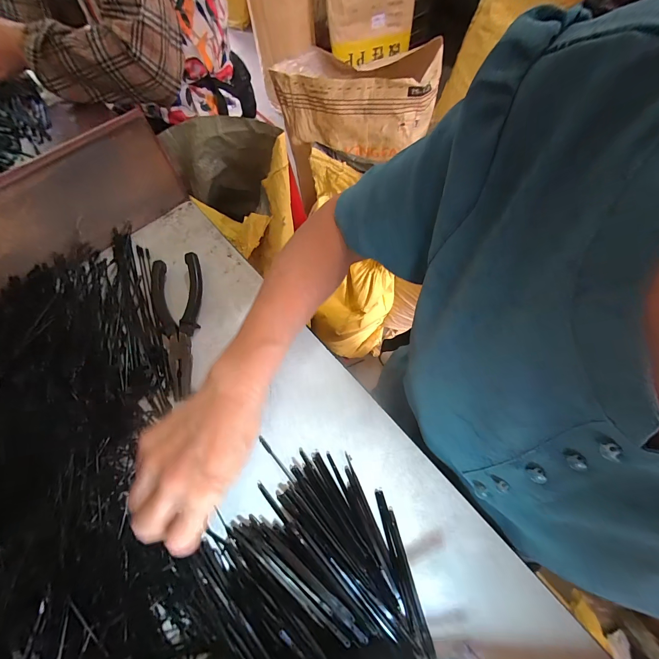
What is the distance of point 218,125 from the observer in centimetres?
56.0

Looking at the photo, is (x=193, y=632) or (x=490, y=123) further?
(x=193, y=632)

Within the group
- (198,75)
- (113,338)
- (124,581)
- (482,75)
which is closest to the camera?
(482,75)

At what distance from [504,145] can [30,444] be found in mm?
426

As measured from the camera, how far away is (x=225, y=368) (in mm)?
237

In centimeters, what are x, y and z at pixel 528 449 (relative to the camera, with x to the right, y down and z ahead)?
(13.0, 7.8, 20.0)

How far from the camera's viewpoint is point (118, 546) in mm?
257

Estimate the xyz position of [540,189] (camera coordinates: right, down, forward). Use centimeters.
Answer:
(11.0, -7.4, 16.1)

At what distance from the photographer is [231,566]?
261mm

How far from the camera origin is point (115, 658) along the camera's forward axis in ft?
0.752

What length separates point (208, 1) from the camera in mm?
601

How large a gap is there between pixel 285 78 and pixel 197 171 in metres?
0.362

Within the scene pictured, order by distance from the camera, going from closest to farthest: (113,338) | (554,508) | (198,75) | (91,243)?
1. (554,508)
2. (113,338)
3. (91,243)
4. (198,75)

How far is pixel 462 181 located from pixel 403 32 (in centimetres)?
185.5

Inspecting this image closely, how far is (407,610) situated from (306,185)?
1030mm

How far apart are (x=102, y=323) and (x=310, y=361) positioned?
0.834 ft

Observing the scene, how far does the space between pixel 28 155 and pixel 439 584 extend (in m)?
0.818

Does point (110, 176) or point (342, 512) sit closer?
point (342, 512)

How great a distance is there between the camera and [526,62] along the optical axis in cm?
15.4

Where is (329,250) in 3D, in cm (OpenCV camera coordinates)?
(0.0, -7.6, 29.6)

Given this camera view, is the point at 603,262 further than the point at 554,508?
No

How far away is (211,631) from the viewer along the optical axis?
240mm

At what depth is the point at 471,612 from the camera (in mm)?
242
